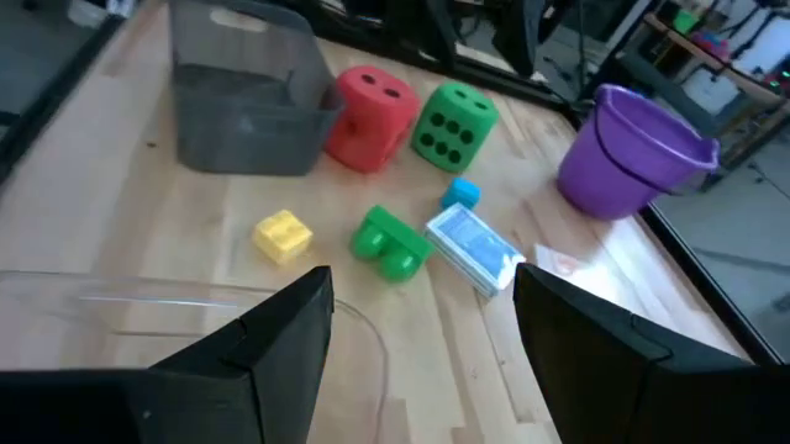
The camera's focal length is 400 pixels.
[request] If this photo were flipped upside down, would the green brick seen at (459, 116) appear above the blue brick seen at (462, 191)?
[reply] no
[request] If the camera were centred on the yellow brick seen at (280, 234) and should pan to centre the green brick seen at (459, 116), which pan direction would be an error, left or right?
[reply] left
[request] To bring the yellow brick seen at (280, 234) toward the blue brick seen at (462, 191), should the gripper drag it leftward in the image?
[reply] no
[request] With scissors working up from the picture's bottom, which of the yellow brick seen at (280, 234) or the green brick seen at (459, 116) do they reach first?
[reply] the yellow brick
